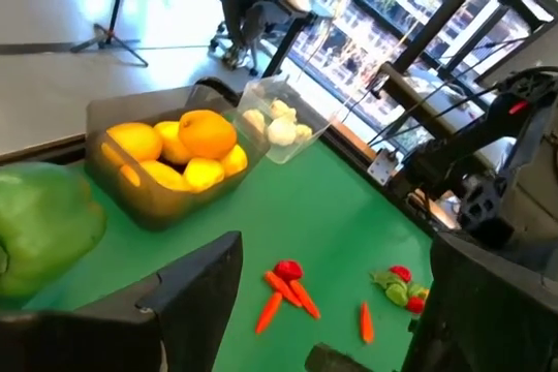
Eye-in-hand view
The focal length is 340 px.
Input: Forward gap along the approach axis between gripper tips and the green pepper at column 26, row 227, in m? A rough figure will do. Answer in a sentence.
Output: For the fingertips to be even with the green pepper at column 26, row 227, the arm must advance 0.07 m.
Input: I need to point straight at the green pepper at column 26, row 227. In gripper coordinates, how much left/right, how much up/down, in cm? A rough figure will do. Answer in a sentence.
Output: Move the gripper 17 cm to the left and 3 cm down.
